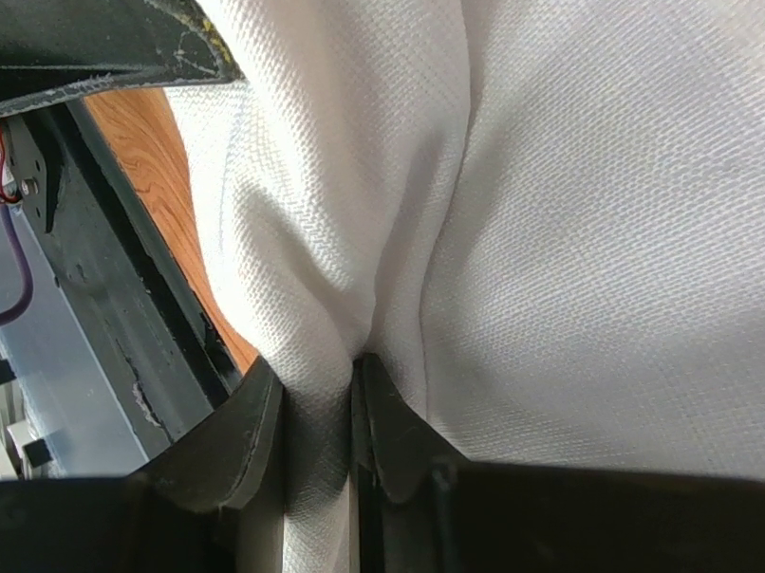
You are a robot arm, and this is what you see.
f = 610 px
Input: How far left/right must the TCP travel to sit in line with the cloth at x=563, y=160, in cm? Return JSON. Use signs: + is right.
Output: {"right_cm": 4.0}
